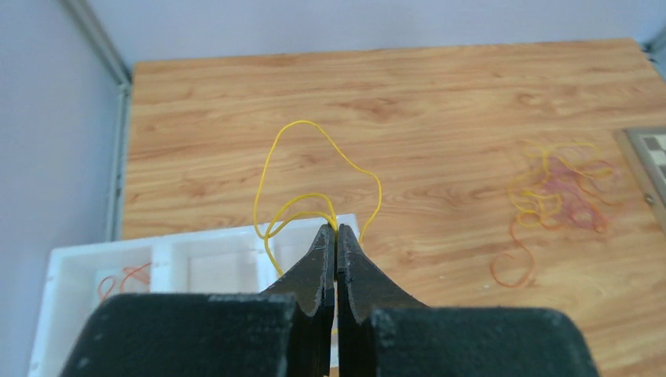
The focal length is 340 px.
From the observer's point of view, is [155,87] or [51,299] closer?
[51,299]

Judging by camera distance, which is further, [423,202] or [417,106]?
[417,106]

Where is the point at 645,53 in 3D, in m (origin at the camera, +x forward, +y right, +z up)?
(0.834, 0.760, 0.344)

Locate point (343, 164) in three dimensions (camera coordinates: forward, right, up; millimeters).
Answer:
(573, 7, 46)

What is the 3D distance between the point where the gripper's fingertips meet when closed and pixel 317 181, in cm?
40.8

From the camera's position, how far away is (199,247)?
0.440 meters

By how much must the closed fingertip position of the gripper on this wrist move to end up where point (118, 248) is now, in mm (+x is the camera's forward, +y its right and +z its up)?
(251, -260, -50)

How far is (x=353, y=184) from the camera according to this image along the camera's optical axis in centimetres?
55.8

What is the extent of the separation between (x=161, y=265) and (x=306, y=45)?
0.474 meters

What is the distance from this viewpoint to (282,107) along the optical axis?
0.608m

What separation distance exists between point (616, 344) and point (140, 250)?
2.212 ft

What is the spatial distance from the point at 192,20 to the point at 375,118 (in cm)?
35.2

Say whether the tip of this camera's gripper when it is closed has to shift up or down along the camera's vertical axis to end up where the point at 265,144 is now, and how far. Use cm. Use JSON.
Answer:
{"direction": "up", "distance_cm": 9.8}

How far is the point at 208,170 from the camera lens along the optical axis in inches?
21.31

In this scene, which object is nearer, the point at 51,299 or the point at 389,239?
the point at 51,299

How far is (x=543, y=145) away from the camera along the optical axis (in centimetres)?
63.6

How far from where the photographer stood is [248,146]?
0.568 meters

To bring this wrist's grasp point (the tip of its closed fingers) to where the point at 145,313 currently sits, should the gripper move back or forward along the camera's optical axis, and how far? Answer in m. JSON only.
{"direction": "back", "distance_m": 0.117}

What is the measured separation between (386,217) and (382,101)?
23.1 centimetres

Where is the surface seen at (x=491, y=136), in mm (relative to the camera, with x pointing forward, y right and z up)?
(632, 284, 104)

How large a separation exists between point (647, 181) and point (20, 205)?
3.082 feet

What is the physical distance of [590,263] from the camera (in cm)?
54.5

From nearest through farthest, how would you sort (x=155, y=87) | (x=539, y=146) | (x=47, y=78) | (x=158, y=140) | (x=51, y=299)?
(x=51, y=299)
(x=47, y=78)
(x=158, y=140)
(x=155, y=87)
(x=539, y=146)

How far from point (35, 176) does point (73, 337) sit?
193 mm

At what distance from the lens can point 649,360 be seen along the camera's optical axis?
1.609 ft

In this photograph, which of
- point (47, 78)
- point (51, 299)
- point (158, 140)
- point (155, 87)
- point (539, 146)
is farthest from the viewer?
point (539, 146)

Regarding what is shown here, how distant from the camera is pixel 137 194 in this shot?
511mm
